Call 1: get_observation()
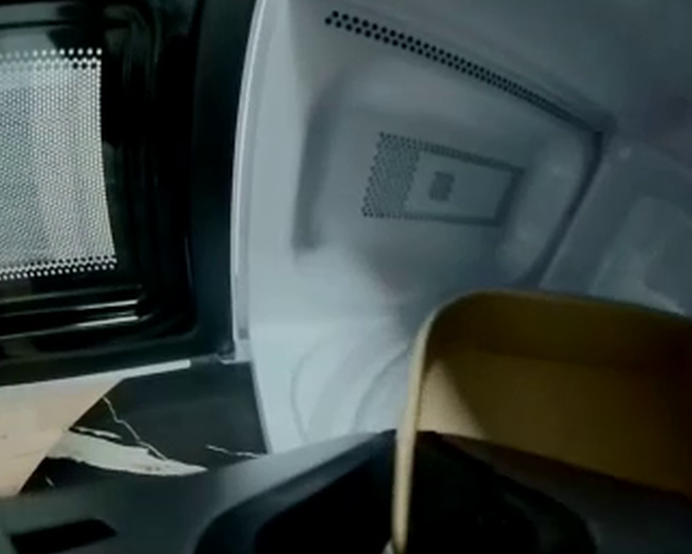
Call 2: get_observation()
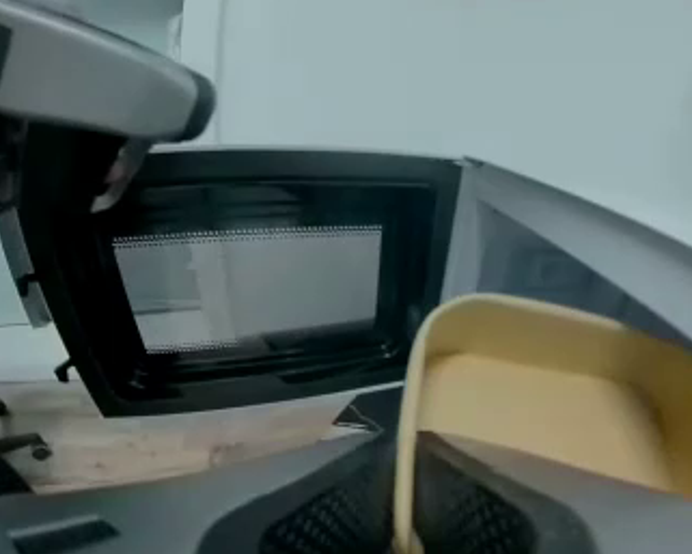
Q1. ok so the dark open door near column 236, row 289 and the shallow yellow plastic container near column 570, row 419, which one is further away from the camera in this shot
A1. the dark open door

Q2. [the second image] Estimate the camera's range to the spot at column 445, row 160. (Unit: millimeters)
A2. about 241mm

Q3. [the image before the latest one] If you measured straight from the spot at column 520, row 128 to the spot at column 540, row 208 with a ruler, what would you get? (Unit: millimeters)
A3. about 90mm

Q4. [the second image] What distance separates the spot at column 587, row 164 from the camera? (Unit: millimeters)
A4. about 648mm

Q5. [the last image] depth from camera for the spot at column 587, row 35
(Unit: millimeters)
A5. about 567mm

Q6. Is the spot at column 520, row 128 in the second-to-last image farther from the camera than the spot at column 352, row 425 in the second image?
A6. no

